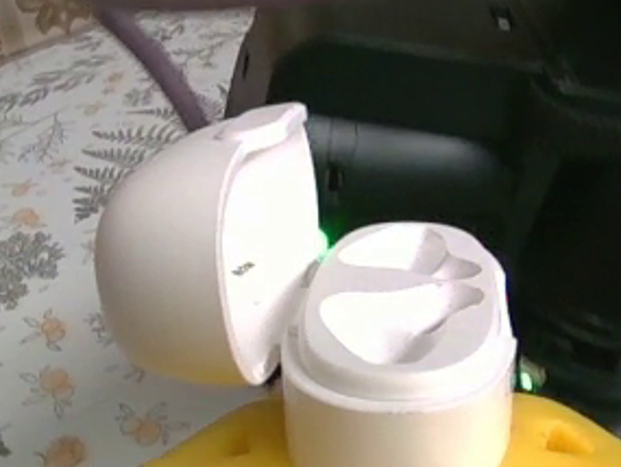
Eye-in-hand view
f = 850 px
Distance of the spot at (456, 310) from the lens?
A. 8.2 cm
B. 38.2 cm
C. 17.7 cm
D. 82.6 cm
A

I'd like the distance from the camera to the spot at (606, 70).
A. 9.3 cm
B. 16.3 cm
B

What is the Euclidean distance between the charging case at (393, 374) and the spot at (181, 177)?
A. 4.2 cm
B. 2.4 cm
B

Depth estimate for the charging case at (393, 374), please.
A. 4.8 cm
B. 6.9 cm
B

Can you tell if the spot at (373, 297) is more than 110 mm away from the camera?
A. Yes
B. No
B

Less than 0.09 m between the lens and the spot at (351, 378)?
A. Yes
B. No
A

